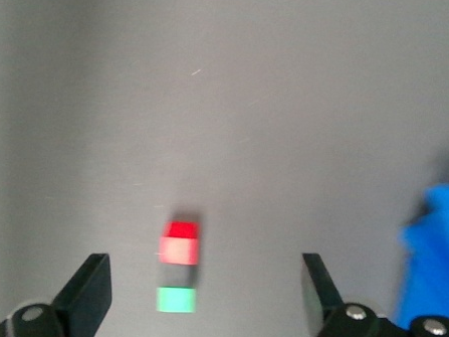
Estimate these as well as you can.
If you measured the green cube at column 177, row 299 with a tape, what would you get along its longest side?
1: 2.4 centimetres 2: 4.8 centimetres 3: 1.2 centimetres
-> 2
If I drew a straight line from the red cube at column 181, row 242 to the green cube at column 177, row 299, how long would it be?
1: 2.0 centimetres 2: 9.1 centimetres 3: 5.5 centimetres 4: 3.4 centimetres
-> 2
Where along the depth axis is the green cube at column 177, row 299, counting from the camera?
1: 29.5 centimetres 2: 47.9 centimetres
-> 2
